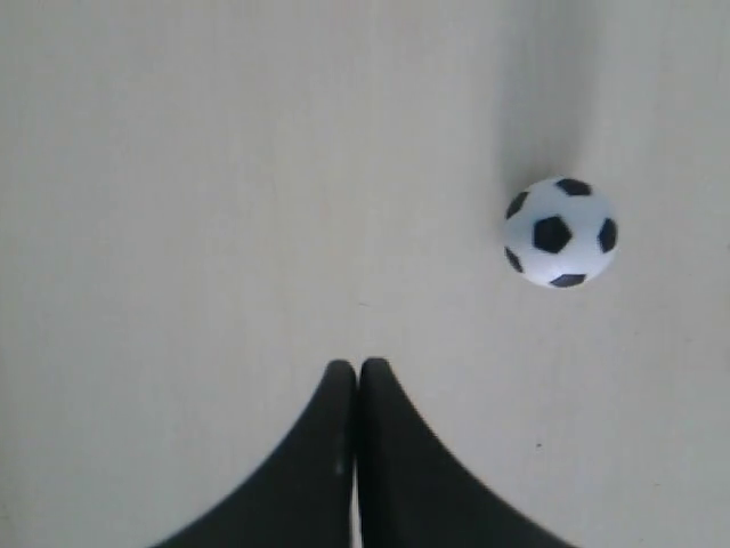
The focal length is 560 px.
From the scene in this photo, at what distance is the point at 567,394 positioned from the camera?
221 millimetres

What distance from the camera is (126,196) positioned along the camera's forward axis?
17.9 cm

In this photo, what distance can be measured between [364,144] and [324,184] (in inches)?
0.74

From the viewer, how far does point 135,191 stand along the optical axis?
0.179m

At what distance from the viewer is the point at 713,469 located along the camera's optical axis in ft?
0.791

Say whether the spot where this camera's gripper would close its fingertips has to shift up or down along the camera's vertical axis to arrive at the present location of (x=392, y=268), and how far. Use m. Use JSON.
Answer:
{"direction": "up", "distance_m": 0.026}

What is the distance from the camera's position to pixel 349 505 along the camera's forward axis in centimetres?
6.8

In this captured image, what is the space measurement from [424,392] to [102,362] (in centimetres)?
11.4

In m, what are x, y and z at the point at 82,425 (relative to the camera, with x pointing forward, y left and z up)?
(0.194, 0.096, -0.059)

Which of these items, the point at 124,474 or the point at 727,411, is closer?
the point at 124,474

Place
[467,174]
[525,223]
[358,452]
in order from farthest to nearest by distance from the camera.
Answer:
[467,174]
[525,223]
[358,452]

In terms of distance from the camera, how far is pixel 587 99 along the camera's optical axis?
19.5 cm

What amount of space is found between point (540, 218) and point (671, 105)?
0.075m

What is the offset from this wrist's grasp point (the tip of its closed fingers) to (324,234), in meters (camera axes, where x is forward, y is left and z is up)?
(0.072, 0.013, 0.038)

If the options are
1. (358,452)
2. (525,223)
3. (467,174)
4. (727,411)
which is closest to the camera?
(358,452)

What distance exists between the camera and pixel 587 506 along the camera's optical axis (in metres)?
0.235

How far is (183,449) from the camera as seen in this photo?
20.1 cm

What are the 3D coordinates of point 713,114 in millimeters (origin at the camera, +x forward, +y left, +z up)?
(203, -125, 49)

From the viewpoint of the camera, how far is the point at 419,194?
7.62 inches

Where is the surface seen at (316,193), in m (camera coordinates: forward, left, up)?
(0.188, 0.016, 0.019)

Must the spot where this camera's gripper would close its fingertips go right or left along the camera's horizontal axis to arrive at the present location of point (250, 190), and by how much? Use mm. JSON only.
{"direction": "left", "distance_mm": 37}

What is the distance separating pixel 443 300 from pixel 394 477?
133mm

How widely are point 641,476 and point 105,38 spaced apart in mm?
257

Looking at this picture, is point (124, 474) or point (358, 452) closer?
point (358, 452)

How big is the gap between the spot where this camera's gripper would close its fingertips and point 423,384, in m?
0.095

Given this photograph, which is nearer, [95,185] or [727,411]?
[95,185]
